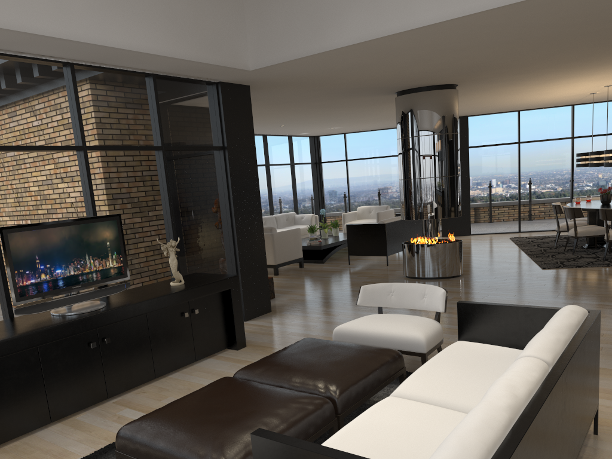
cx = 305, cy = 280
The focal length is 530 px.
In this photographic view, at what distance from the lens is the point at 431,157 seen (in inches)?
294

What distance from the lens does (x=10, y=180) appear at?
4.17 m

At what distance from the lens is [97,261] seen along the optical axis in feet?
14.0

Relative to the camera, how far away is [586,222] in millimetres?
9537

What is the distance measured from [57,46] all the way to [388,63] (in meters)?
3.24

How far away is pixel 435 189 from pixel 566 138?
5869 mm

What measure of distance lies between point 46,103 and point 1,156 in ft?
2.01

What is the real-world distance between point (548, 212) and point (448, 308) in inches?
286

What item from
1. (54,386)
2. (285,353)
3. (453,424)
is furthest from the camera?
(54,386)

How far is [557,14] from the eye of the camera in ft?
13.9

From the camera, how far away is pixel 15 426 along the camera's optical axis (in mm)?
3602

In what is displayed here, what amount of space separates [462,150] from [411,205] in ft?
17.0

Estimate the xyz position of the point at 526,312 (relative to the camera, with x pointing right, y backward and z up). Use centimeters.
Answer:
(131, -315, -20)

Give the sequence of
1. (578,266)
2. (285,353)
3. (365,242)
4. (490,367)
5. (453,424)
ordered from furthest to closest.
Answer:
(365,242), (578,266), (285,353), (490,367), (453,424)

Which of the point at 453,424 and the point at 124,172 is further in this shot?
the point at 124,172

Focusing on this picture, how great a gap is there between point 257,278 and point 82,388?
9.26ft

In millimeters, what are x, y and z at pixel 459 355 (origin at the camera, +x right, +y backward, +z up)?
(902, -3091, -444)

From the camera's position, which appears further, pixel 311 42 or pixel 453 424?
pixel 311 42

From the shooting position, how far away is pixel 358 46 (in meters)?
4.77

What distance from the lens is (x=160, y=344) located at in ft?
14.9

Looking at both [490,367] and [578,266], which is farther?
[578,266]

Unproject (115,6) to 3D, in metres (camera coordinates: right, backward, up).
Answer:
(-1.49, -4.12, 2.13)

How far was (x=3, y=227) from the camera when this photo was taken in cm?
368
